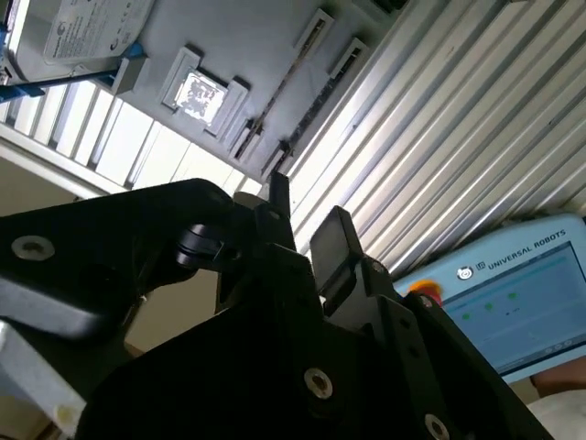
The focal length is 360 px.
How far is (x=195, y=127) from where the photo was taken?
33.7 cm

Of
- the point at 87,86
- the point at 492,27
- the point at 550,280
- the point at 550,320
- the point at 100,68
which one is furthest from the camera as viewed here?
the point at 550,320

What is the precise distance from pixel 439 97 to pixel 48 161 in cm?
39.3

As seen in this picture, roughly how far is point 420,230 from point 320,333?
35.4 cm

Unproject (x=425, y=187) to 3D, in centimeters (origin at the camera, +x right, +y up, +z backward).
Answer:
(13.8, 3.3, -37.6)

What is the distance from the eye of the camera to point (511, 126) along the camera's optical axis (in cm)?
34.5

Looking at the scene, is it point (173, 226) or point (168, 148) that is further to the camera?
point (168, 148)

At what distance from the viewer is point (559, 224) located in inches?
14.21

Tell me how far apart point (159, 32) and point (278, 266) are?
0.29m

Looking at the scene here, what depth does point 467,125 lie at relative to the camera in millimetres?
345

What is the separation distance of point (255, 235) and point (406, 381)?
54mm

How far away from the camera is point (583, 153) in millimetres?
358

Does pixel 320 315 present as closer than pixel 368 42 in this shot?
Yes

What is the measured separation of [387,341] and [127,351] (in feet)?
0.18

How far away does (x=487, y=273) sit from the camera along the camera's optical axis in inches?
15.26

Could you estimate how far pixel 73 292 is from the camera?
6.3 cm

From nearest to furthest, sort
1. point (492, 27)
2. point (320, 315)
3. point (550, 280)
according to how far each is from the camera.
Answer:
point (320, 315) → point (492, 27) → point (550, 280)

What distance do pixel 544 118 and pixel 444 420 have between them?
1.223 feet

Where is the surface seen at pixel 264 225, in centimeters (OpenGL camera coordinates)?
(-0.8, -0.2, -10.4)

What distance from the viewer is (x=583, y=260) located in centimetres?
38.0

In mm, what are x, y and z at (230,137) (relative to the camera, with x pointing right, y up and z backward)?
(-58, 76, -340)

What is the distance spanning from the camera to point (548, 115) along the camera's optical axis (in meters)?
0.34

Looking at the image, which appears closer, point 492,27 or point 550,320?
point 492,27
